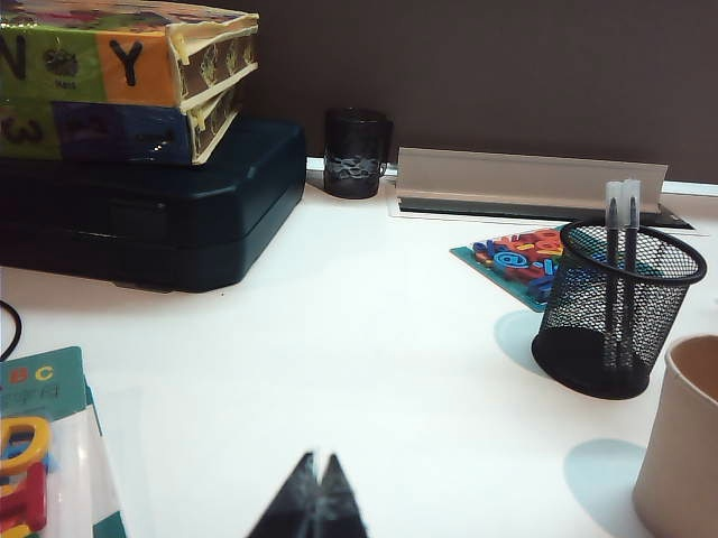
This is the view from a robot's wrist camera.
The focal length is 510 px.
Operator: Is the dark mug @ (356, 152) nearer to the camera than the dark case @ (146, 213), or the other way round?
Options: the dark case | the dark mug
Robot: the dark case
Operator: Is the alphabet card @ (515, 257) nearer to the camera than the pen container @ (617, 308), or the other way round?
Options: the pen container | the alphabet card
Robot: the pen container
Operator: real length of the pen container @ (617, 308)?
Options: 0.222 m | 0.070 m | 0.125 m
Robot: 0.125 m
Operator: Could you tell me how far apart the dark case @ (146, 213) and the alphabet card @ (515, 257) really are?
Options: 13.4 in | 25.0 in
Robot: 13.4 in
